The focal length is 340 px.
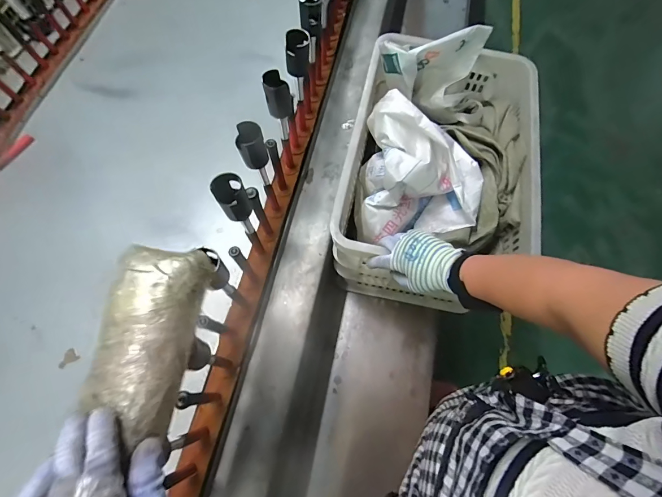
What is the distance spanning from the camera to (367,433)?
0.762 metres

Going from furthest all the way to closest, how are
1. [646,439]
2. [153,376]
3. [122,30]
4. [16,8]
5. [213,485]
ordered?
1. [122,30]
2. [16,8]
3. [213,485]
4. [153,376]
5. [646,439]

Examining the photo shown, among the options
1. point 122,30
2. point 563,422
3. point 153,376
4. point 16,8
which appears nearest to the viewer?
point 563,422

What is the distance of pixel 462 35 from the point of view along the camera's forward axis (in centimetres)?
69.5

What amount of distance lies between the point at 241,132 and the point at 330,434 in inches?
25.25

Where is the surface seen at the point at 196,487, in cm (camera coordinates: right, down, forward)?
(-20.6, 36.9, 54.8)

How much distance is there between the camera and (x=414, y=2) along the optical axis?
1480 mm

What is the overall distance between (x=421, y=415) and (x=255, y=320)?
0.443 metres

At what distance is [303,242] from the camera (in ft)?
2.383

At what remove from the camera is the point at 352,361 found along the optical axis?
814 millimetres

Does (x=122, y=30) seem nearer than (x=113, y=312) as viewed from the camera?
No

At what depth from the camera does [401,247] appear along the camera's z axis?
56.1 cm

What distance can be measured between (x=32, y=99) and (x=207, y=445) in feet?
3.055

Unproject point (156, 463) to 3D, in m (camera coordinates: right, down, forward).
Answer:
(-0.137, 0.170, 0.283)

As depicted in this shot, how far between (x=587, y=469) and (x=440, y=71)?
803 mm

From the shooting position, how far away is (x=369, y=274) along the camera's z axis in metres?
0.762

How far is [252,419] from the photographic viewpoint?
59.7 cm

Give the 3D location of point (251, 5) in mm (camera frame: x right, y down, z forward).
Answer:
(-238, -730, 1043)

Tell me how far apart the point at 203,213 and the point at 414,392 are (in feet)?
2.066

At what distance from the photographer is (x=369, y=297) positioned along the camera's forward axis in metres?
0.878

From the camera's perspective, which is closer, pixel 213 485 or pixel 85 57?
pixel 213 485

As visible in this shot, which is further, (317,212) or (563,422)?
(317,212)

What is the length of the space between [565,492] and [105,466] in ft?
0.999
